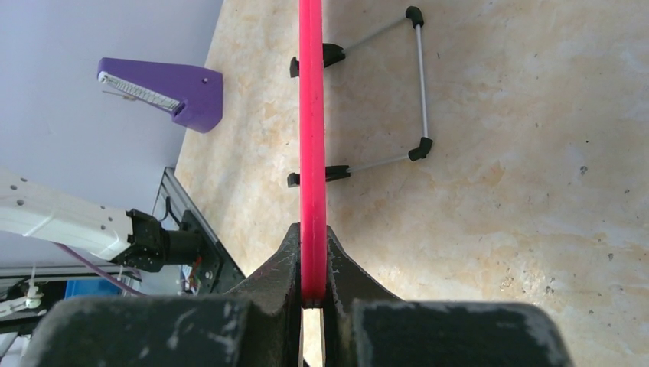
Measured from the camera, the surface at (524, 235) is 23.8 cm away.
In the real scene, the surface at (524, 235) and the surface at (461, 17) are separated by 19.7 cm, point to point.
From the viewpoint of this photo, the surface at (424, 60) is 31.7 cm away.
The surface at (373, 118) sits 35.6 cm from the camera.
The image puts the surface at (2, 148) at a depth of 63.5 cm.
